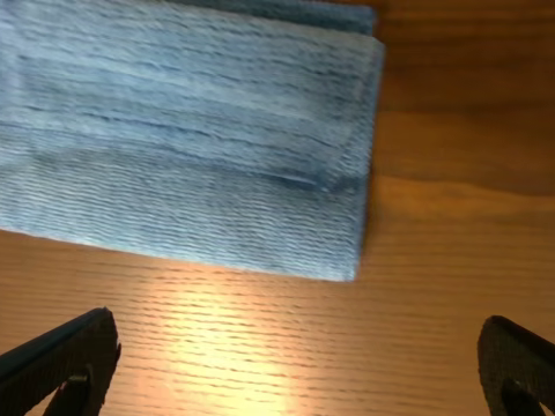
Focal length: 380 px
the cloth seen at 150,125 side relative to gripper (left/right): left
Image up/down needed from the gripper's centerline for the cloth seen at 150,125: up
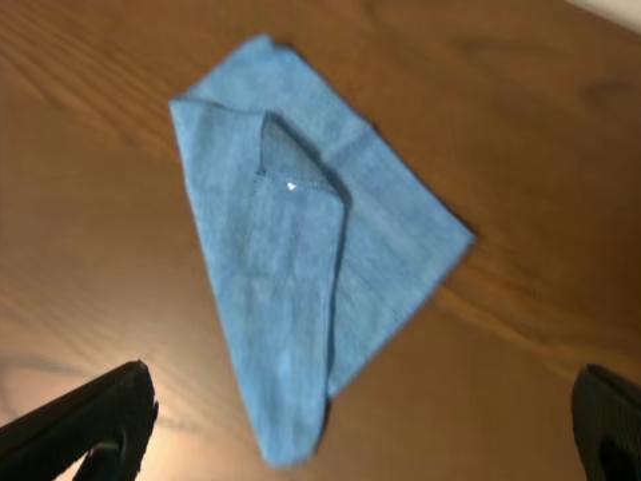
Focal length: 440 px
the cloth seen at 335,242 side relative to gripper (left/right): left
